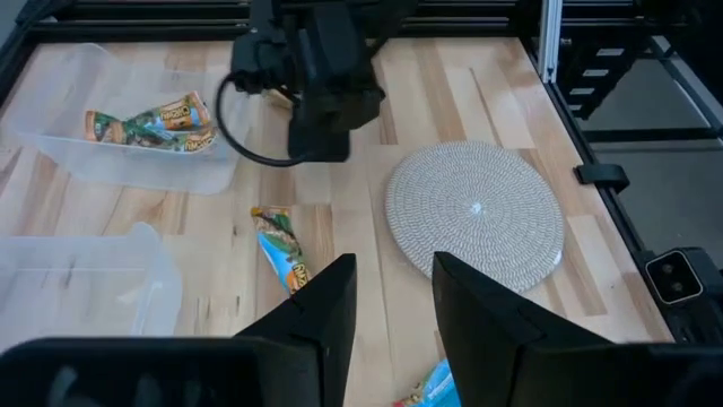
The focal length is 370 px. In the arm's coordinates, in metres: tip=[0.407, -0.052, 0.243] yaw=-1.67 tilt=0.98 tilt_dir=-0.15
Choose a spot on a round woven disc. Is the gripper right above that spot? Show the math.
Round woven disc: pixel (475, 215)
Where the gripper would land: (359, 400)
Error right in the picture ≈ 0.125 m
Error up in the picture ≈ 0.180 m
Picture right, in the arm's axes = (cos(yaw), sin(yaw)) = (cos(-1.67), sin(-1.67)) = (-0.099, -0.995)
Picture up, in the arm's axes = (-sin(yaw), cos(yaw)) = (0.995, -0.099)
Move = error right · picture right + error up · picture up = 0.125 · (-0.099, -0.995) + 0.180 · (0.995, -0.099) = (0.167, -0.142) m
Target = tip + move = (0.407, -0.052) + (0.167, -0.142) = (0.574, -0.194) m
Length of the move = √(0.167² + (-0.142)²) = 0.219 m
Lined up (within 0.02 m)? 0.219 ≥ 0.02, so no
